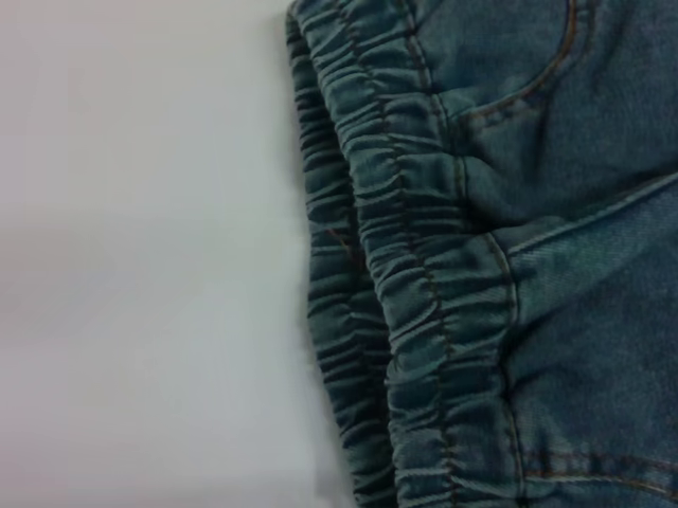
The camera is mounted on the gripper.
Question: Please determine how far apart the spot at (600, 250) and the spot at (469, 197) are.
Options: 0.02 metres | 0.03 metres | 0.01 metres | 0.05 metres
Answer: 0.05 metres

Question: What's the distance to the spot at (417, 303) from the camera position?
Options: 0.12 metres | 0.07 metres | 0.37 metres | 0.21 metres
Answer: 0.21 metres

Question: is the camera less than 0.5 metres away from the spot at (600, 250)
Options: No | Yes
Answer: Yes

Question: Find the distance between the spot at (417, 303) and the spot at (626, 324).
Options: 0.15 metres | 0.07 metres | 0.30 metres
Answer: 0.07 metres

Question: Estimate the camera's range to the spot at (328, 396).
Options: 0.57 metres | 0.91 metres | 0.36 metres | 0.23 metres
Answer: 0.23 metres

